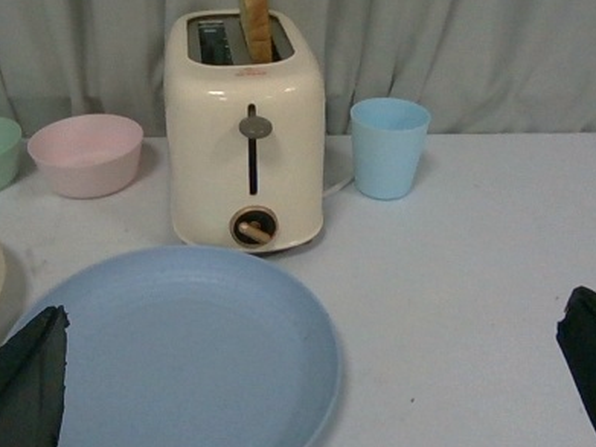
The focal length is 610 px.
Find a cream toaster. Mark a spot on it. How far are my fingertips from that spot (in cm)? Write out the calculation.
Where the fingertips would meet: at (287, 310), depth ~ 10.0 cm
Cream toaster: at (244, 121), depth ~ 45.4 cm
Forward = object depth - fingertip depth = 45.4 - 10.0 = 35.4 cm
Right of the fingertips ~ -0.4 cm
Down from the fingertips ~ -6.2 cm
Straight-line distance = sqrt(forward**2 + right**2 + down**2) = sqrt(35.4**2 + (-0.4)**2 + (-6.2)**2) = 35.9 cm
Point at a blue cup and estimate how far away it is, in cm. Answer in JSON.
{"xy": [383, 131], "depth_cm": 57.5}
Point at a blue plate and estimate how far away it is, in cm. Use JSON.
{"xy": [203, 356], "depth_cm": 43.3}
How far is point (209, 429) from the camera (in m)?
0.380
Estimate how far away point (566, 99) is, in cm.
70.3
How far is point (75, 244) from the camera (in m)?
0.559
